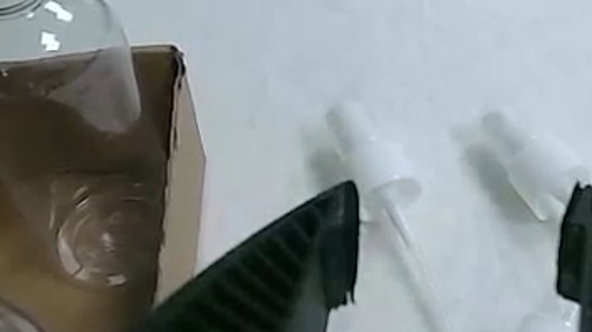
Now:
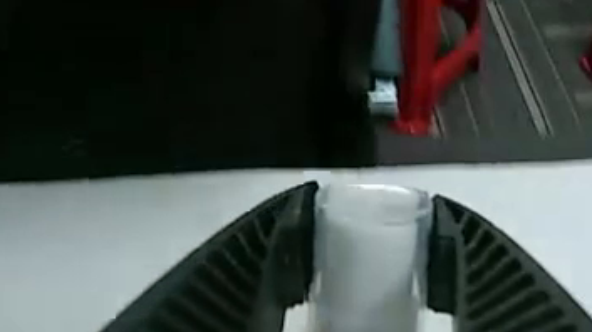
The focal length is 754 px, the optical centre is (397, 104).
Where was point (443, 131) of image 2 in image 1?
hidden
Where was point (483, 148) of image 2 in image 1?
hidden
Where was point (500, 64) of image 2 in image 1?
out of view
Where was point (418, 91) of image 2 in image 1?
out of view
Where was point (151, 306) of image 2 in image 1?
on the gripper
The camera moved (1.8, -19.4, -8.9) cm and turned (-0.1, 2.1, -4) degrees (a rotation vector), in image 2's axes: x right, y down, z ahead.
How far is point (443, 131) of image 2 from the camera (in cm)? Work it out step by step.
In image 1: hidden, so can't triangulate
Depth by eye ≈ 152.7 cm
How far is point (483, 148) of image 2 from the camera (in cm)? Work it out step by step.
In image 1: hidden, so can't triangulate
Depth by eye ≈ 151.0 cm
